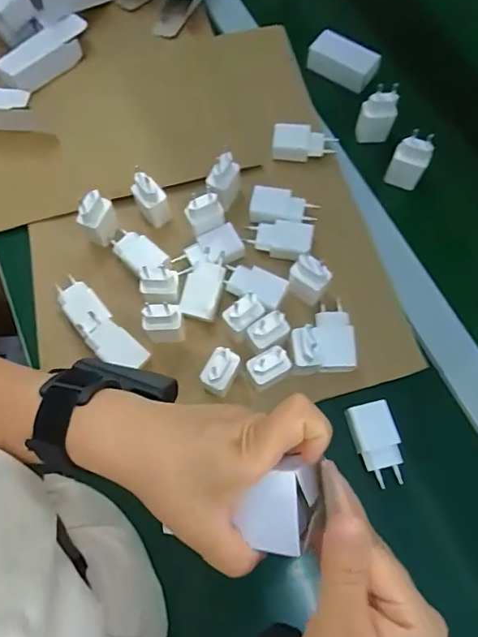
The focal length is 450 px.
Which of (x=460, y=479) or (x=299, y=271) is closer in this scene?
(x=299, y=271)

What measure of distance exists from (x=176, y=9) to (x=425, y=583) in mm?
826

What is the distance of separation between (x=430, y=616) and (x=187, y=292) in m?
0.36

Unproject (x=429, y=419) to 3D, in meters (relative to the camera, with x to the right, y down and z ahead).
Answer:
(0.246, 0.130, 0.594)

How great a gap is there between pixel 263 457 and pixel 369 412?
0.830 ft

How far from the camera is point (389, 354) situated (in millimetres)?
588

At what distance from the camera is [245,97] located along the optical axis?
75.4cm

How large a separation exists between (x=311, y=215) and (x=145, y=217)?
0.658 feet

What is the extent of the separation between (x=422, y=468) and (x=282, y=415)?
0.44m

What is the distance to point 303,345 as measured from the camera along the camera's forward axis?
0.43 m

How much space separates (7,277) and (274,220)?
0.33m

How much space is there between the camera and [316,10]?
0.71 metres

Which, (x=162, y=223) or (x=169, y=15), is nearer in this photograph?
(x=162, y=223)

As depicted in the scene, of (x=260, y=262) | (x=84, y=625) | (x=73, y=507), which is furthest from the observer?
(x=260, y=262)

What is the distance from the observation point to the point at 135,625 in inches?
11.95

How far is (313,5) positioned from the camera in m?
0.71

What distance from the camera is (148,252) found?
512mm

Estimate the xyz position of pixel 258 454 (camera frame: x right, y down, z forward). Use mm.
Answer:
(10, 69, 230)

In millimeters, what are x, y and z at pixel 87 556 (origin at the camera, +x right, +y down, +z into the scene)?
(-103, 162, 303)

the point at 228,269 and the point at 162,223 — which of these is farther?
the point at 162,223

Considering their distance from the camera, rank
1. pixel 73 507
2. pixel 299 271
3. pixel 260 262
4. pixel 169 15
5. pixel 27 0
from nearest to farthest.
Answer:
pixel 73 507
pixel 299 271
pixel 260 262
pixel 27 0
pixel 169 15

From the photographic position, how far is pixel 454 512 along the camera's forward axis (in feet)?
1.80

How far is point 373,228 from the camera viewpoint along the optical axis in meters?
0.57
